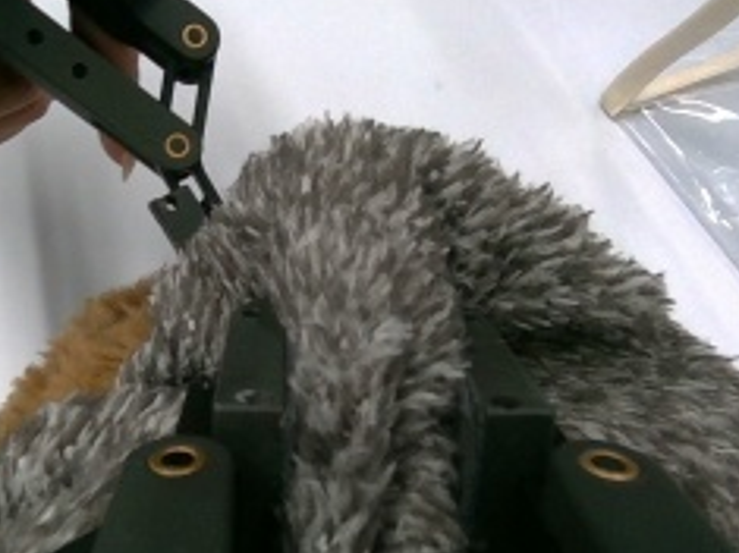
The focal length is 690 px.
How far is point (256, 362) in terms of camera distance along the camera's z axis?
7.9 centimetres

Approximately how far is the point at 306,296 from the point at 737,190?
9.30 inches

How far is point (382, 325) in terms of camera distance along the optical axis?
8.2 centimetres

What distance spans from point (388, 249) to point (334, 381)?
21 mm

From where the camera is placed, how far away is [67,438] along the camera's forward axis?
3.37 inches

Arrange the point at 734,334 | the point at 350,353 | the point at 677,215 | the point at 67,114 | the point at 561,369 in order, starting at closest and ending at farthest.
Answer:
1. the point at 350,353
2. the point at 561,369
3. the point at 734,334
4. the point at 677,215
5. the point at 67,114

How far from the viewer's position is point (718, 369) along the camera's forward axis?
0.10 m

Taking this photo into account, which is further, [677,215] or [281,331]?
[677,215]

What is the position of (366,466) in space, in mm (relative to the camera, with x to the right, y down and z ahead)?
(0, 20, 72)

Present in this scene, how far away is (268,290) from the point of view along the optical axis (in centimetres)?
9.2

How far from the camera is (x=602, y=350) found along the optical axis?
4.02 inches

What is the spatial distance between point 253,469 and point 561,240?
0.05m

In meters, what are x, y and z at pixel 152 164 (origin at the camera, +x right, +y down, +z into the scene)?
(-0.045, -0.023, 0.137)

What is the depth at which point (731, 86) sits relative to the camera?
0.30m

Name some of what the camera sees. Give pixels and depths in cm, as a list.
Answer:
- sock [404,397]: 7.9 cm

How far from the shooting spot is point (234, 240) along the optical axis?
0.326ft

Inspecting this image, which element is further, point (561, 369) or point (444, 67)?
point (444, 67)
